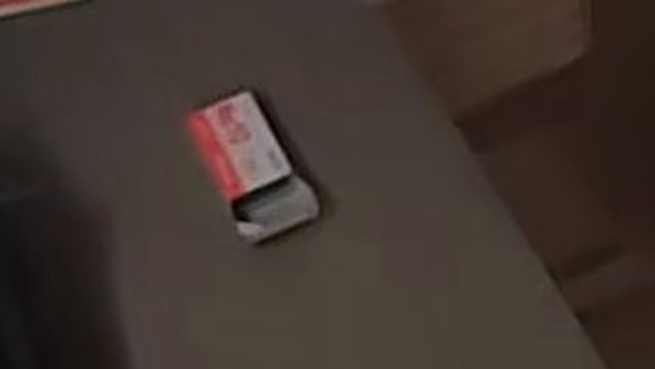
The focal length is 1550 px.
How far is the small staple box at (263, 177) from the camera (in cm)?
64.9
